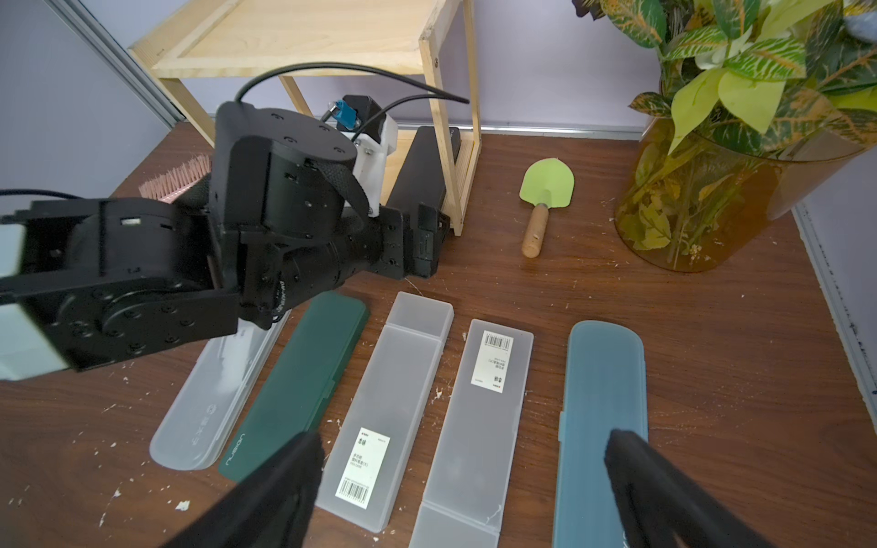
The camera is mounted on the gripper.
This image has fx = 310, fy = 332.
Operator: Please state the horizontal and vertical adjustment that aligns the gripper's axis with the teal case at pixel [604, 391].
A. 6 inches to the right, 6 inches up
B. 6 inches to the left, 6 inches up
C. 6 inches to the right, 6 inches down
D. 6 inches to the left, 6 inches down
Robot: C
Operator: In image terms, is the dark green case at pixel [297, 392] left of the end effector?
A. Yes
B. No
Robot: A
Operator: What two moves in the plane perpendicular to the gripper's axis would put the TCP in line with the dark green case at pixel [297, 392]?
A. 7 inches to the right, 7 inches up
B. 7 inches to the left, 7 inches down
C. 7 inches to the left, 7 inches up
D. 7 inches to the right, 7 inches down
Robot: B
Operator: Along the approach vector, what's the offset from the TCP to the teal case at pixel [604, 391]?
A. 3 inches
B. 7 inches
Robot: B
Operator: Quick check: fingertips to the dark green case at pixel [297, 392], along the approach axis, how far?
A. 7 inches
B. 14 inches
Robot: A
